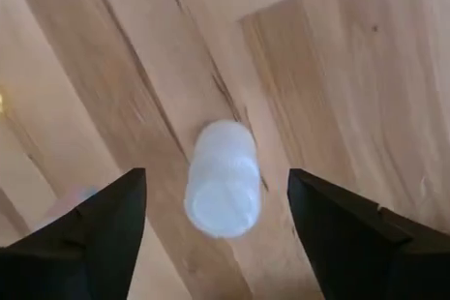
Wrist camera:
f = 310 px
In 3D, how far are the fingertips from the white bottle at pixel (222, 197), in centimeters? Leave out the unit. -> 1.9
